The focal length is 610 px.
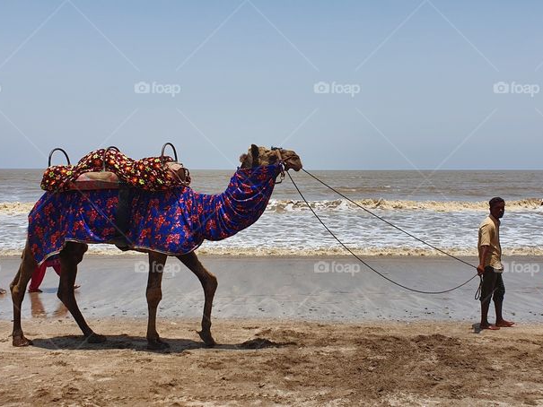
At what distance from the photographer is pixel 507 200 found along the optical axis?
41083mm

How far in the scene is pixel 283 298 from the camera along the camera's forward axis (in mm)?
10431

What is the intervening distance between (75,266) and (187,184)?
6.49ft

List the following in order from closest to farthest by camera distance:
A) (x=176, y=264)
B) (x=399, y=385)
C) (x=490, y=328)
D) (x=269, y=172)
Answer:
(x=399, y=385) → (x=269, y=172) → (x=490, y=328) → (x=176, y=264)

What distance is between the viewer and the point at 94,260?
1532 centimetres

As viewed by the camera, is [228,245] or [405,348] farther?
[228,245]

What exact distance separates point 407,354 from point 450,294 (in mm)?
4273

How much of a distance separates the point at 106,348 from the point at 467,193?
47.3 m

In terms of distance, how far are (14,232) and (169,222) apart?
16.2 m

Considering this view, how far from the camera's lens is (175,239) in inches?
267

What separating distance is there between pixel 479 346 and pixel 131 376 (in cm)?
391

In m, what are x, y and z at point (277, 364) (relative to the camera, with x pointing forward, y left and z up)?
(6.39, -0.07, -1.69)

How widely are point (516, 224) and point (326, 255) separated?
421 inches

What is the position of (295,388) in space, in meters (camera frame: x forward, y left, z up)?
(5.63, -0.23, -1.71)

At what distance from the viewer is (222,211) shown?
683cm

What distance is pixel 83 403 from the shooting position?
17.5 ft

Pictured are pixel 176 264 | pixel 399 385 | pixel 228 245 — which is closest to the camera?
pixel 399 385

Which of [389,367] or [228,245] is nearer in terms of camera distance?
[389,367]

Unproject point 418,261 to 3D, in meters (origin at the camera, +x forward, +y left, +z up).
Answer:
(14.81, -3.64, -1.43)

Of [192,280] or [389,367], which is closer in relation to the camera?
[389,367]

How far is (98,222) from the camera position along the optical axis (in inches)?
279

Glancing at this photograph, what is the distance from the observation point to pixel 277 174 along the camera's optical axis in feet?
22.1

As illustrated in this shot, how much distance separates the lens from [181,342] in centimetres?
761
